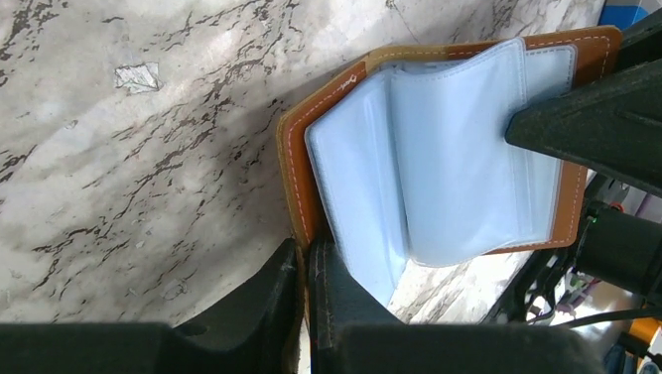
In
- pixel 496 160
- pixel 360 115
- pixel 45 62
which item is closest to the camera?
pixel 45 62

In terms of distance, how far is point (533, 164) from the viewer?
17.7 cm

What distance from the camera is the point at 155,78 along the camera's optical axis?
119 millimetres

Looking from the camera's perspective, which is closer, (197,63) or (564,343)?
(564,343)

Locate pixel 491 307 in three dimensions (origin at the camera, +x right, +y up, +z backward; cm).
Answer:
(12.4, -9.3, -33.1)

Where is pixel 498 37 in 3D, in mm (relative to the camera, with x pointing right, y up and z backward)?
(86, 77, -222)

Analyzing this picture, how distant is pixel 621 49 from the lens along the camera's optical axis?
15.3 cm

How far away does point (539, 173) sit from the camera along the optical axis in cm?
17.9

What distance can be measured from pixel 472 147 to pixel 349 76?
0.056m

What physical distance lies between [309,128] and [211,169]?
37 mm

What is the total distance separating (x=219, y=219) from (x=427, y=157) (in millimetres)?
81

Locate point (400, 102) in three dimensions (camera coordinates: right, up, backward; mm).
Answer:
(26, 31, -160)

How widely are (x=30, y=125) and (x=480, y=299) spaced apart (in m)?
0.290

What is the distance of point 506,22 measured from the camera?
0.734 feet

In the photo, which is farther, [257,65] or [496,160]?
[496,160]

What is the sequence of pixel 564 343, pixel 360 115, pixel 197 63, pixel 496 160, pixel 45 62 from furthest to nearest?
pixel 496 160
pixel 360 115
pixel 197 63
pixel 45 62
pixel 564 343

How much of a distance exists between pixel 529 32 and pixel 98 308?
0.808ft

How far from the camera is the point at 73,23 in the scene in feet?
0.338

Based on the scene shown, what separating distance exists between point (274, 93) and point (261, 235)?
52mm

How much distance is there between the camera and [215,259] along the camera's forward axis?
149 millimetres

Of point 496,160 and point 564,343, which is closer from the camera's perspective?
point 564,343

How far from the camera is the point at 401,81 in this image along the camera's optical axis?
0.512 feet

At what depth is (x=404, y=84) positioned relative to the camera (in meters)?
0.156
